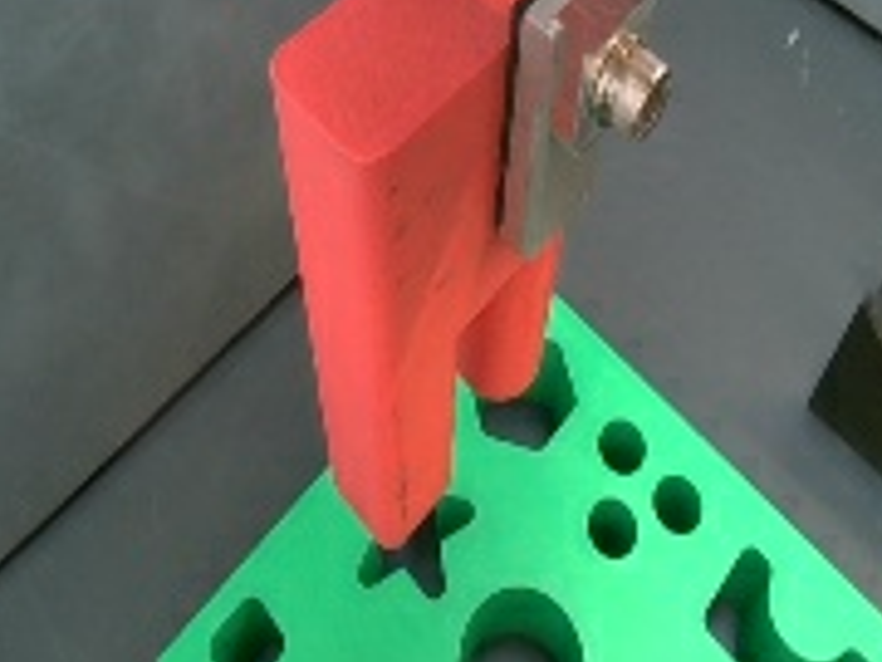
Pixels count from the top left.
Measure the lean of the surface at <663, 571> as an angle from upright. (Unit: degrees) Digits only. 90
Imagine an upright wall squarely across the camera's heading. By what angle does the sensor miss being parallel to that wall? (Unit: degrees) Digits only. 56
